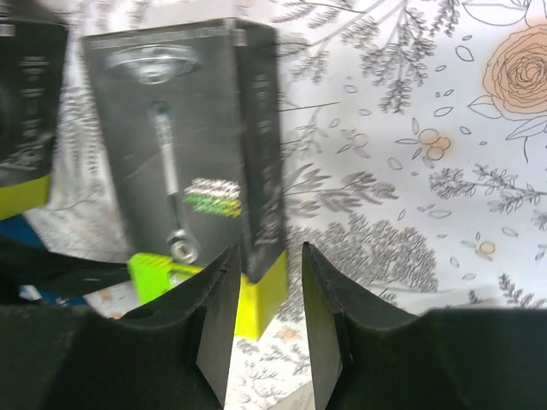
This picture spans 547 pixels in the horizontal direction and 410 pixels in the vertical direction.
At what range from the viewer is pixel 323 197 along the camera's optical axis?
0.216m

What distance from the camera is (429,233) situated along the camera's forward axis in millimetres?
198

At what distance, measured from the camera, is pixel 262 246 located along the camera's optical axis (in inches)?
7.83

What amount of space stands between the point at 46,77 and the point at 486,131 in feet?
0.984

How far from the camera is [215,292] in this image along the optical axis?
0.090m

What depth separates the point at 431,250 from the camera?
0.201 metres

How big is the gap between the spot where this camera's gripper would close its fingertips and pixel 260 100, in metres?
0.082

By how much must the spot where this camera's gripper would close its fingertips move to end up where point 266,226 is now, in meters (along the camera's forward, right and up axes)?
(0.052, -0.003, 0.008)

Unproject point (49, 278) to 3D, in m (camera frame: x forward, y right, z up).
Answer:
(0.248, -0.167, -0.052)

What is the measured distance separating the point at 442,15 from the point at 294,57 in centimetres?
7.7

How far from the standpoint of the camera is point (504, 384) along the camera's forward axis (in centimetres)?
3.0

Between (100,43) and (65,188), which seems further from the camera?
(65,188)

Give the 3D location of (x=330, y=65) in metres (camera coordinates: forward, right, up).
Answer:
(0.186, 0.031, 0.080)

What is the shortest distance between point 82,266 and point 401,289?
0.786 ft

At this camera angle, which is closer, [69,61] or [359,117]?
[359,117]

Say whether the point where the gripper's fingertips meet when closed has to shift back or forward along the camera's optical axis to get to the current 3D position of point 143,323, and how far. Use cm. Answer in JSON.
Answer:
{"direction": "back", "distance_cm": 8.5}

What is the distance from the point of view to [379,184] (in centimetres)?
19.9

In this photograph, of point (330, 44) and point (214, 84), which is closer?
point (214, 84)

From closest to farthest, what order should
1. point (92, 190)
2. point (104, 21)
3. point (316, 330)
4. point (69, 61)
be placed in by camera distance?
1. point (316, 330)
2. point (104, 21)
3. point (69, 61)
4. point (92, 190)

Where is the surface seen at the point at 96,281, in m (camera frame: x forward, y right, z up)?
(0.281, -0.150, -0.061)

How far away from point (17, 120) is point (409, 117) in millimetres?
280

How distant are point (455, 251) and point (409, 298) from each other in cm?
4.4

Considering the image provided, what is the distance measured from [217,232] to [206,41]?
0.099 meters

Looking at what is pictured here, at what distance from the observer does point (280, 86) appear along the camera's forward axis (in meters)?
0.201

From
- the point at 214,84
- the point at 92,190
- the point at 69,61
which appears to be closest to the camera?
the point at 214,84

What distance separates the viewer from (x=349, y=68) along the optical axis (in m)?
0.183

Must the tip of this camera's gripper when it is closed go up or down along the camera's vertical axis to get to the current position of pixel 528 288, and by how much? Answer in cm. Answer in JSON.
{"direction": "down", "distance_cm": 2.6}
